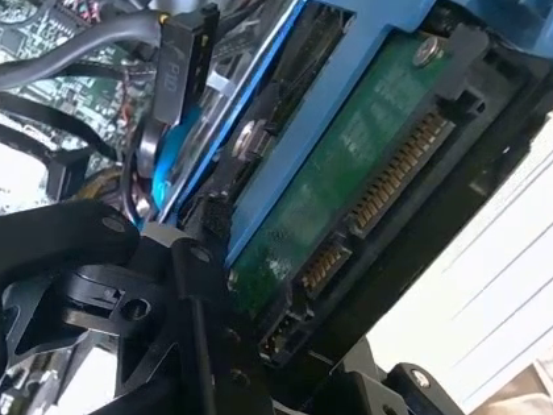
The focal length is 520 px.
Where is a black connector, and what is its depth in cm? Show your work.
Pixel: (187, 37)
Endpoints: (177, 123), (191, 12)
Span in pixels = sqrt((191 - 177)**2 + (123 - 12)**2) = 112 px
True span ~ 2.3 cm
Distance from the camera = focal length * true span / span in pixels = 520 * 2.3 / 112 = 10.7 cm
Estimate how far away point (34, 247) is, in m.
0.088
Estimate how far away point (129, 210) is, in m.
0.265
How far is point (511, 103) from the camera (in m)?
0.080
